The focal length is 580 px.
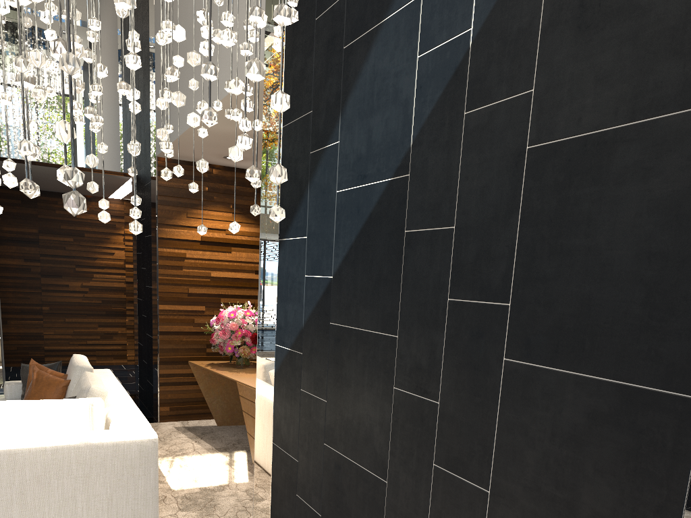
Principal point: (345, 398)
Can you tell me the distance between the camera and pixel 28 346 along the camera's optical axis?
9517mm

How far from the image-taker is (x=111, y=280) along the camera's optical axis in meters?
9.89

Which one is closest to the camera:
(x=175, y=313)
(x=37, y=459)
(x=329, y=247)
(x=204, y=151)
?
(x=329, y=247)

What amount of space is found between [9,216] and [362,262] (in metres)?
8.85

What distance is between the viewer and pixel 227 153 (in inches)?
219

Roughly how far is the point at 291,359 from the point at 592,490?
188 cm

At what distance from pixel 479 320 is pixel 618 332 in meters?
0.47

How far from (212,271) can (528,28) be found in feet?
17.4

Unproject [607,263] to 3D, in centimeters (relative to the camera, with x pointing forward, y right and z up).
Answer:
(133, 60, 31)

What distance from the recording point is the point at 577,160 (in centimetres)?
139

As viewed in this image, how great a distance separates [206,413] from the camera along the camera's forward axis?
6.70m

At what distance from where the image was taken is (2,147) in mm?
6427

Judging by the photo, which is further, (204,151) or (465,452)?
(204,151)

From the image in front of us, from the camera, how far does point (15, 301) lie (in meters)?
9.30

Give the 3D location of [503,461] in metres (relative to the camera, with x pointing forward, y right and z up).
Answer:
(1.66, 0.45, -0.18)

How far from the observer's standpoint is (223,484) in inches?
184

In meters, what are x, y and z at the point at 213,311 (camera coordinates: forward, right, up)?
(6.50, -1.47, 0.98)

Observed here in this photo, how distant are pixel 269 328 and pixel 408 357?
1393mm

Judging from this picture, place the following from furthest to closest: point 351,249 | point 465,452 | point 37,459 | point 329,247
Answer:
point 37,459 → point 329,247 → point 351,249 → point 465,452

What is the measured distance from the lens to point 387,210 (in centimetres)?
213

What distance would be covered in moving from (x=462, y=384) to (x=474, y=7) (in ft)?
3.59

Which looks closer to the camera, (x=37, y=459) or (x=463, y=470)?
(x=463, y=470)

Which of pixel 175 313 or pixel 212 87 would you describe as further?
pixel 175 313
